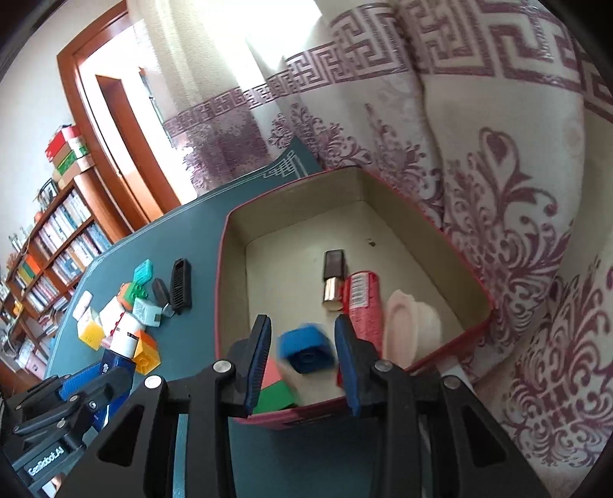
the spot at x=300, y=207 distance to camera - 11.9 inches
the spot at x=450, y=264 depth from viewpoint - 6.0 inches
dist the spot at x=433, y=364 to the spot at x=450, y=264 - 3.2 inches
